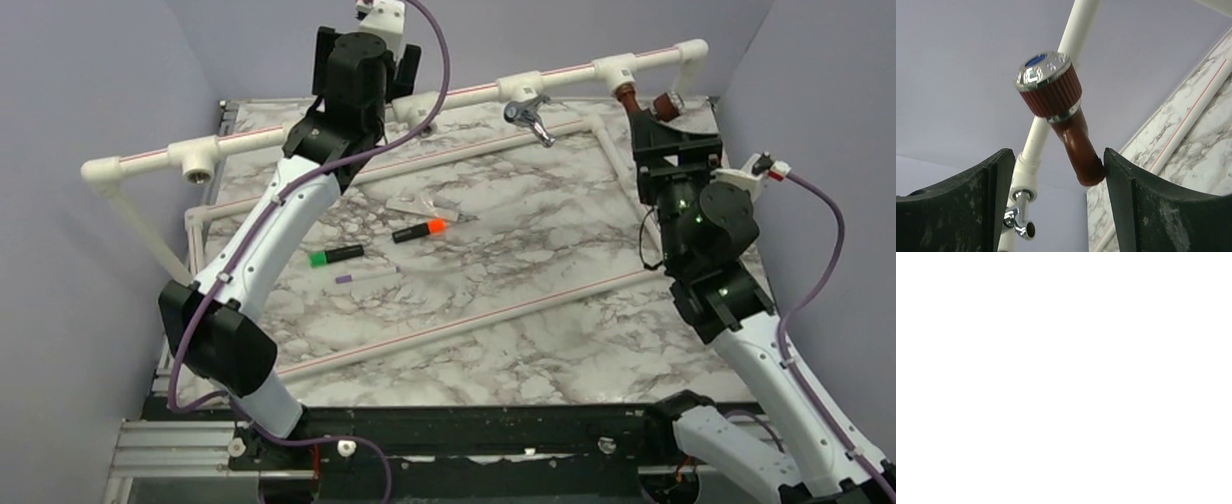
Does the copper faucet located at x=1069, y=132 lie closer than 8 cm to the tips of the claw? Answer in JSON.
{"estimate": true}
